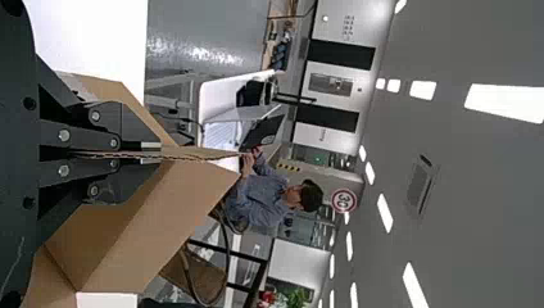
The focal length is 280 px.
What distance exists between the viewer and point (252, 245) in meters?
8.56

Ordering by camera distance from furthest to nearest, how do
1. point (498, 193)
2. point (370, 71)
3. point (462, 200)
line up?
point (370, 71) > point (462, 200) > point (498, 193)

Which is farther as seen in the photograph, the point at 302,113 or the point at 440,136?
the point at 302,113

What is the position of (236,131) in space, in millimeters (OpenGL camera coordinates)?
(-191, 113, -1486)

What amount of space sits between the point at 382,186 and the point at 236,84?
531.7 centimetres

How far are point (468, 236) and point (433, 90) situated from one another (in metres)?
2.45

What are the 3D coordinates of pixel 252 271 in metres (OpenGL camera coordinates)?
(-0.571, -3.320, -7.729)

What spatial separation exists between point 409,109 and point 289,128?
16.769ft

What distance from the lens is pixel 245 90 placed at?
58.59 inches

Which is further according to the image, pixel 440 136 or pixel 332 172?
pixel 332 172

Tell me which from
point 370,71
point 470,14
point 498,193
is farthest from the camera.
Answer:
point 370,71

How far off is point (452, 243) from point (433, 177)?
1008 millimetres

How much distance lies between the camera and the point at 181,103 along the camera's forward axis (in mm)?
1187

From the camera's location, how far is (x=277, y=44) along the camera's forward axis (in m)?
4.88

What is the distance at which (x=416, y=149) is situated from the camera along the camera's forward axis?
451.0 cm

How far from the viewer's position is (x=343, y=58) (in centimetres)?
926.0

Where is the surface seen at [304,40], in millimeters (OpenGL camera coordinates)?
(1068, 3734, -9209)

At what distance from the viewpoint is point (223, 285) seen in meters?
1.83

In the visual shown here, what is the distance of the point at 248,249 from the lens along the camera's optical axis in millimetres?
8243

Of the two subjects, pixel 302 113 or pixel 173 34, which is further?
pixel 302 113

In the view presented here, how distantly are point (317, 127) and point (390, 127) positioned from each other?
11.962 ft

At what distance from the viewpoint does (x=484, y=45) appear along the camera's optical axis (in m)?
3.12

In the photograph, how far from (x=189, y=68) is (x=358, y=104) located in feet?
26.35
